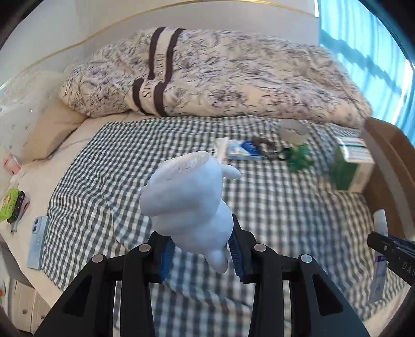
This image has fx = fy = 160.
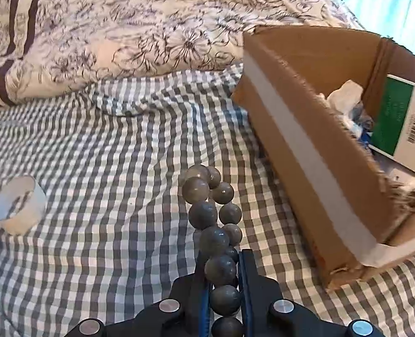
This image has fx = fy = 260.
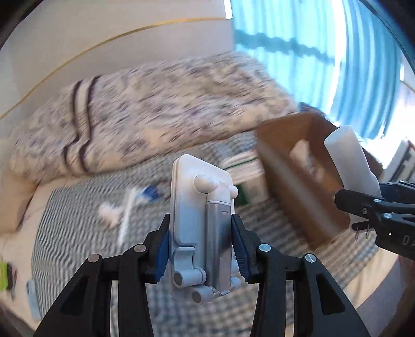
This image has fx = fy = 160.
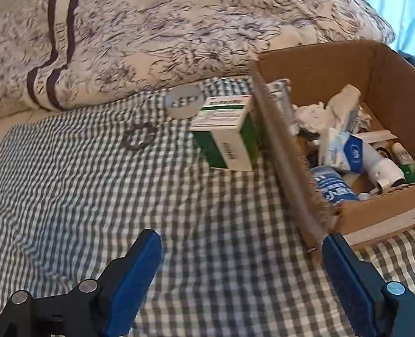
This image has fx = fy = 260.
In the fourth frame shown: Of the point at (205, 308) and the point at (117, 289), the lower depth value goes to the point at (117, 289).
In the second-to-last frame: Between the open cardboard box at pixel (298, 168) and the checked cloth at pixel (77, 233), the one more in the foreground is the open cardboard box.
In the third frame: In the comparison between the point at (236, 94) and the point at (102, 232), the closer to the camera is the point at (102, 232).
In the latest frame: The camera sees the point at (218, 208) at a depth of 38.3 centimeters.
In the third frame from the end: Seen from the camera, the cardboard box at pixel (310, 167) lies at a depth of 19.5 centimeters.
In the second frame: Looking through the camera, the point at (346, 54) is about 31.7 centimeters away.
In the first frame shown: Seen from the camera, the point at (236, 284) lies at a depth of 18.0 centimeters.
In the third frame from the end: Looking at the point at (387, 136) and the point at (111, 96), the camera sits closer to the point at (387, 136).
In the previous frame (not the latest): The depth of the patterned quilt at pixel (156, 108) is 58.7 centimeters.
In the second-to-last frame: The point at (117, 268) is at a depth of 6.3 centimeters.
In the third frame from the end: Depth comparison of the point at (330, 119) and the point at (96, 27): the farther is the point at (96, 27).
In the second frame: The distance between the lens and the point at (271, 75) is 23.1 centimeters.
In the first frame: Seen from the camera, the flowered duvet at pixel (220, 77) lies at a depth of 49.2 centimeters.
